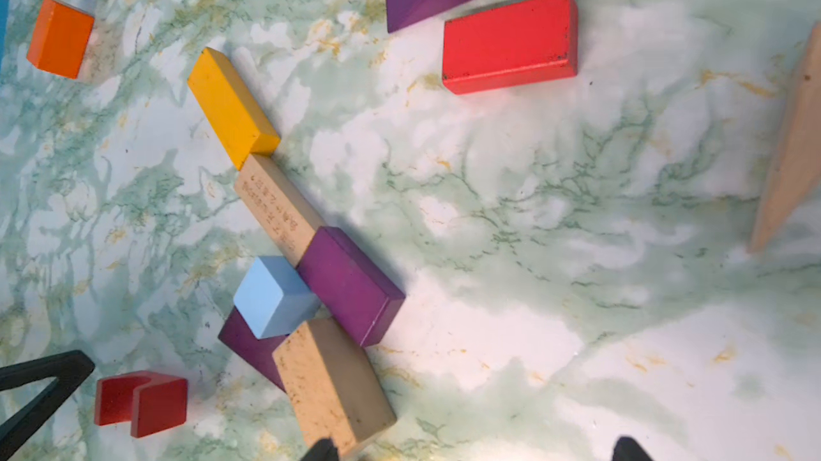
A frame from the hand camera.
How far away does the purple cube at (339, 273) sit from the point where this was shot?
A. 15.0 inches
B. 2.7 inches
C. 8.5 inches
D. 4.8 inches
C
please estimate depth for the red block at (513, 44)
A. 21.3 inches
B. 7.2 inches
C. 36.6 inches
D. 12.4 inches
B
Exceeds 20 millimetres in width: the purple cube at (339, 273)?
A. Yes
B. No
A
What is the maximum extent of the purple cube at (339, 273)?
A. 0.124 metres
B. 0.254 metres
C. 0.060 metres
C
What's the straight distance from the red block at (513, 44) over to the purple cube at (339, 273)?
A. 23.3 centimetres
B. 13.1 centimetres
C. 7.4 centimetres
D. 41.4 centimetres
B
